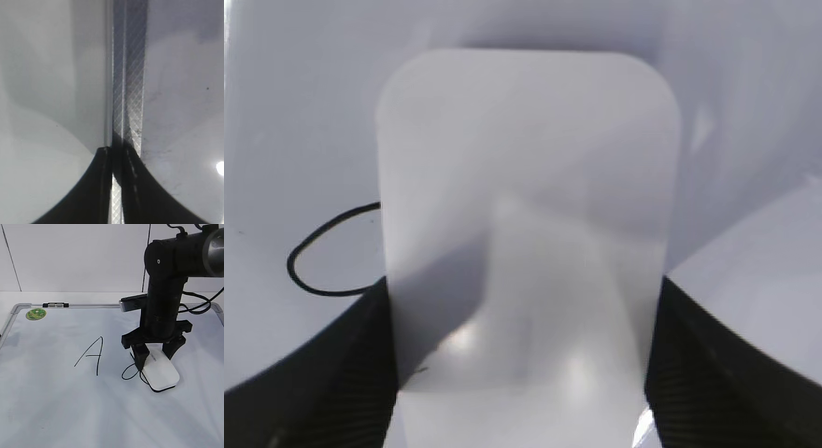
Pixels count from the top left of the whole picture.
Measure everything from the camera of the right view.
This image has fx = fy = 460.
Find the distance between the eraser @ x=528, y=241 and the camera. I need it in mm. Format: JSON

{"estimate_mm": 96}

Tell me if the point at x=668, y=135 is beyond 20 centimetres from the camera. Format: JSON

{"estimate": false}

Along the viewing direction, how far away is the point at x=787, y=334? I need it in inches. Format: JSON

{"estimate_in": 5.7}

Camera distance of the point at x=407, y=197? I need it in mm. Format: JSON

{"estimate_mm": 93}

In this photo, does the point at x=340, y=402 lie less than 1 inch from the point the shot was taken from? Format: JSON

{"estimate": false}

